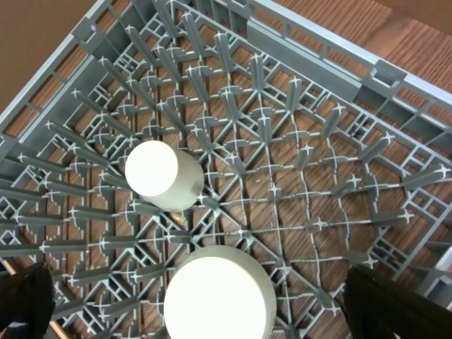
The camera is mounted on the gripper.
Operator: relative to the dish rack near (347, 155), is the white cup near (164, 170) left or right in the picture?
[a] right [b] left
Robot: b
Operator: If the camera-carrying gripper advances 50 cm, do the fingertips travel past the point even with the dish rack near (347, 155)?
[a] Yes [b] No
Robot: a
